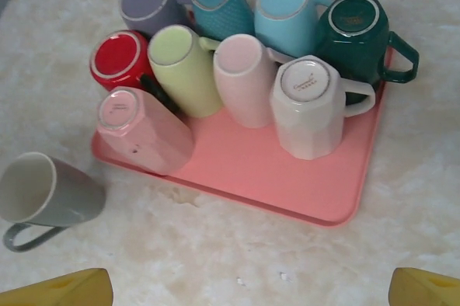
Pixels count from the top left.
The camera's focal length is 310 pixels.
(1) What sign is the grey mug at (59, 201)'s horizontal offset from centre if rightward counts as positive, negative or positive?
A: positive B: negative
Solution: B
(2) Turning the photo 90 degrees so its left edge becomes the bottom, would the white mug at (308, 96) be above or below the gripper?
A: below B: above
Solution: B
(3) Does the grey mug at (59, 201) appear somewhere other than left of the photo's centre?
A: no B: yes
Solution: A
(4) Suppose the picture is rotated 180 degrees. Which side of the gripper would the white mug at (308, 96) then be on, right or left?
A: right B: left
Solution: B
(5) Splitting the image down the middle and listing items per half, on which half's list, right or left, does the dark green mug at (354, 36) not appear?
A: right B: left
Solution: B
